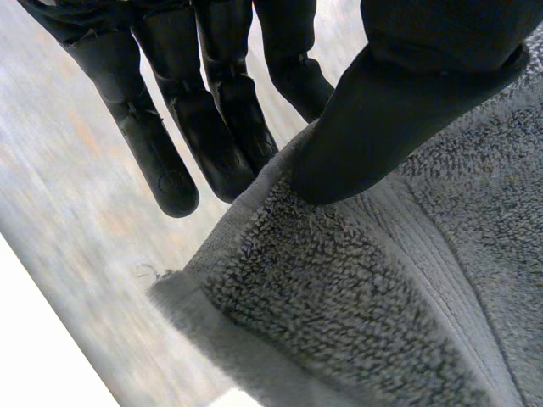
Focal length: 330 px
Operator: Measure the spot at pixel [70, 245] to the spot at pixel [8, 216], straight line. [millimeters] Leave out the unit.
Robot: 122
